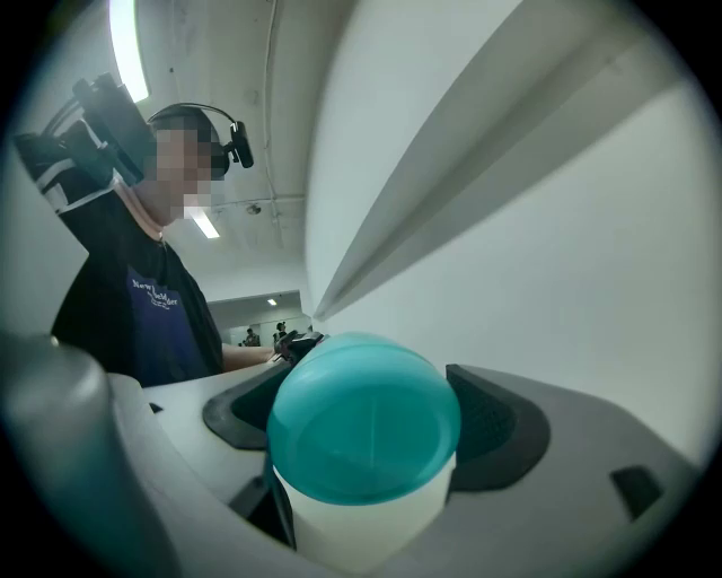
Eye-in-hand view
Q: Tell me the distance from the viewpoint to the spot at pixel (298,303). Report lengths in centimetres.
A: about 652.7 centimetres
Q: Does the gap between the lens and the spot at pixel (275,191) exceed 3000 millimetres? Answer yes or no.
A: no
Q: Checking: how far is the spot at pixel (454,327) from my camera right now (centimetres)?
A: about 42.3 centimetres
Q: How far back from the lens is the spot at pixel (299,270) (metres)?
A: about 3.458 metres
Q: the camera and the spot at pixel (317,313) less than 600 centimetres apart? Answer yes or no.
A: yes
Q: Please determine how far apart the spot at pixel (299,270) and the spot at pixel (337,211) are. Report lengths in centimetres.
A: about 300.0 centimetres
